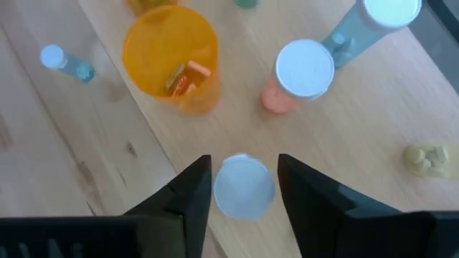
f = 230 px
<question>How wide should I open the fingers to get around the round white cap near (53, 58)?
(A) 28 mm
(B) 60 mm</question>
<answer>(A)</answer>
